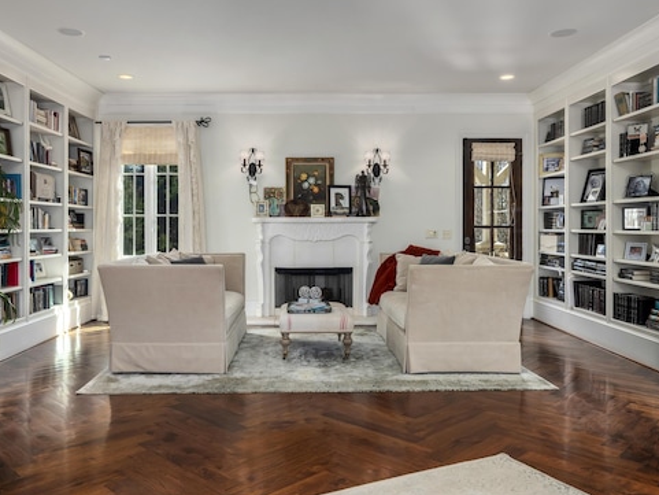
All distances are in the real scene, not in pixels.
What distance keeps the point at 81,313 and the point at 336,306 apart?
11.0ft

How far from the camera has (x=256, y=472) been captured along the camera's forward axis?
2.64 metres

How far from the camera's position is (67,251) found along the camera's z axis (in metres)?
6.13

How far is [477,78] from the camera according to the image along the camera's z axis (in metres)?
6.21

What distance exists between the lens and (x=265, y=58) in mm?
5318

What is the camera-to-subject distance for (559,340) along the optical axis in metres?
5.75

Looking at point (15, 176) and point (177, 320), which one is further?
point (15, 176)

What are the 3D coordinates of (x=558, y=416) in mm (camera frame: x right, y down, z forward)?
(1426, 1051, 3480)

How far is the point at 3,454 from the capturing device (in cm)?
278

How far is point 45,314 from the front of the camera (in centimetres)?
564

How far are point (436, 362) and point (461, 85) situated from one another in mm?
3655

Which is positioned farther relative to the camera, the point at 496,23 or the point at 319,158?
the point at 319,158

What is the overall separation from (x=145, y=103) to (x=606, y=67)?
209 inches

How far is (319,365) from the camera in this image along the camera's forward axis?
15.1ft

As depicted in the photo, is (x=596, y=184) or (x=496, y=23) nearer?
(x=496, y=23)

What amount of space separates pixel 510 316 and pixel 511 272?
37cm

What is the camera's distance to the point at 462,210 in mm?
7148

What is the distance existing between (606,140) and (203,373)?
4362mm

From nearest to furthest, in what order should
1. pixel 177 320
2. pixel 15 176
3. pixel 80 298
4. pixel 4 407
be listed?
pixel 4 407
pixel 177 320
pixel 15 176
pixel 80 298

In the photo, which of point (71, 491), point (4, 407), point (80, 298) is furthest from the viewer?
point (80, 298)

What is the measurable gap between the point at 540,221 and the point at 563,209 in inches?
20.2

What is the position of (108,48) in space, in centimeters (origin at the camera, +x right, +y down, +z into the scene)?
(-209, -188, 499)

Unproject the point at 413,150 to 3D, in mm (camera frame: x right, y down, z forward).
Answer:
(1084, -1271, 7089)
